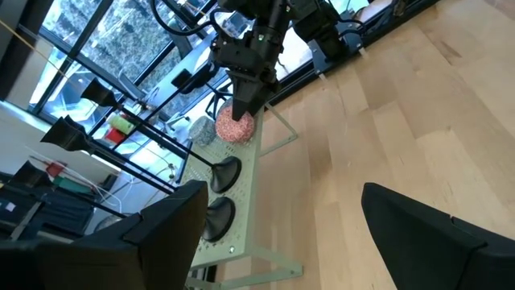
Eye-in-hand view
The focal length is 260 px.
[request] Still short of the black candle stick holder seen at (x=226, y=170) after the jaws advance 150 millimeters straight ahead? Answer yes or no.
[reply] yes
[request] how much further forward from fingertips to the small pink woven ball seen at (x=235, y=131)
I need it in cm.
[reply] about 32.4 centimeters
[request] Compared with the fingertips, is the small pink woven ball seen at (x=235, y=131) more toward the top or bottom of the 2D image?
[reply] top
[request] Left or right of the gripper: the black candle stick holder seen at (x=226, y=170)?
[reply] left
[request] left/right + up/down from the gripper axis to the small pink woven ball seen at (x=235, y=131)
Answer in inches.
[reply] left by 2.1 inches, down by 2.7 inches
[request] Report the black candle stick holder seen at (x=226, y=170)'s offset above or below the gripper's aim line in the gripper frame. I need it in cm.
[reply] down by 12.6 centimeters
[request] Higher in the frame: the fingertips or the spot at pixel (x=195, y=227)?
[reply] the fingertips
